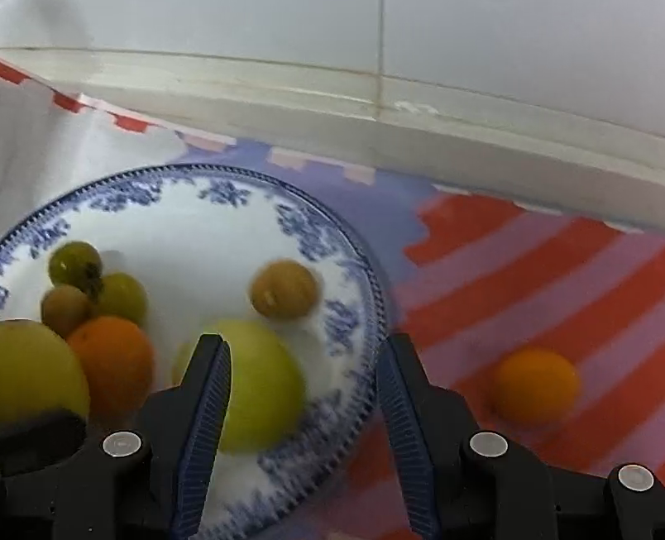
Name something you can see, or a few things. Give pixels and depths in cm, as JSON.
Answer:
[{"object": "blue-and-white plate", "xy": [338, 270], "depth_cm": 23.6}, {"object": "patterned cloth", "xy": [544, 238], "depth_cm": 25.4}, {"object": "blurred yellow-green fruit", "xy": [22, 377], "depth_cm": 13.7}]

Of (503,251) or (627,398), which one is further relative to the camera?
(503,251)

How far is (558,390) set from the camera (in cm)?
18.0

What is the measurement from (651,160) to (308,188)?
0.626 feet

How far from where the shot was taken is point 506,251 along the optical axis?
0.834 feet

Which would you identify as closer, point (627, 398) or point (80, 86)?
point (627, 398)

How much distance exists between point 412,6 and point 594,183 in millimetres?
131

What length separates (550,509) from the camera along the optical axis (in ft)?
0.21

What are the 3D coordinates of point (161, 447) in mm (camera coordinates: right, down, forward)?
(-29, 31, 81)

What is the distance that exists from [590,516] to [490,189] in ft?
0.72

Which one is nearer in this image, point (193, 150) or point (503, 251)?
point (503, 251)

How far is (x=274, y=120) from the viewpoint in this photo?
28.2cm

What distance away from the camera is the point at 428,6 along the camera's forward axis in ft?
0.71

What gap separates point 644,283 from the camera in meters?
0.24

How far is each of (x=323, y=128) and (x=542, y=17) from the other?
0.13m

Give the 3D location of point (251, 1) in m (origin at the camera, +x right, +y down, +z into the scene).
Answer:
(-0.042, -0.143, 0.243)

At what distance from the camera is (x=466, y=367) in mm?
213

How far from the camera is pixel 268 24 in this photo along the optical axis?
25.1cm
